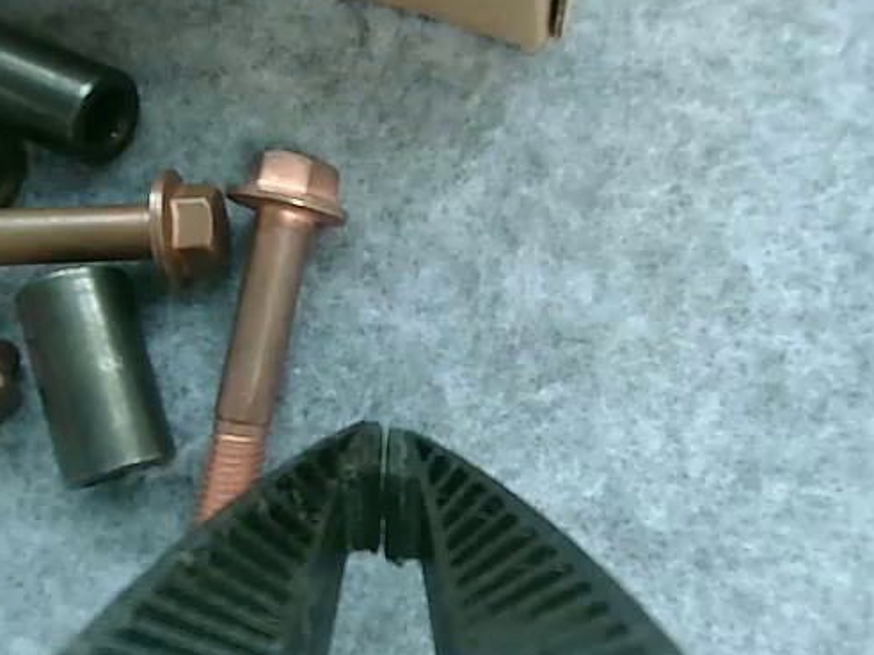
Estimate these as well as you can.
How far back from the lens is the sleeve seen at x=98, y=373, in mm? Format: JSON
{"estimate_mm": 129}
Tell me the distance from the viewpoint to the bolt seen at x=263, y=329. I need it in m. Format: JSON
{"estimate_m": 0.127}
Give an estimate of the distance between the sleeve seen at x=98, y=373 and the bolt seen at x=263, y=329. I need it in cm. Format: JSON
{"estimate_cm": 2.8}
